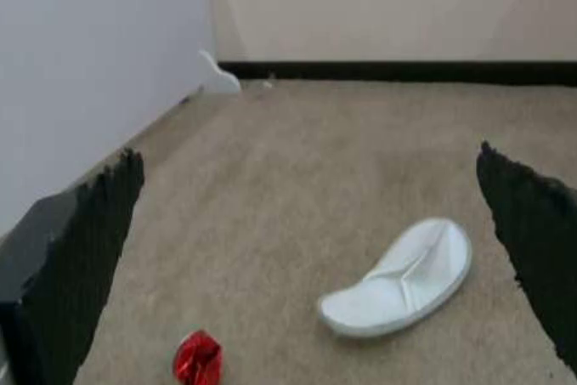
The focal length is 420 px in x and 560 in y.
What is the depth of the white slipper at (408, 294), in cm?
55.4
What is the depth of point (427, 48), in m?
1.205
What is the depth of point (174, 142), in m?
1.101
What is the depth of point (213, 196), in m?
0.859
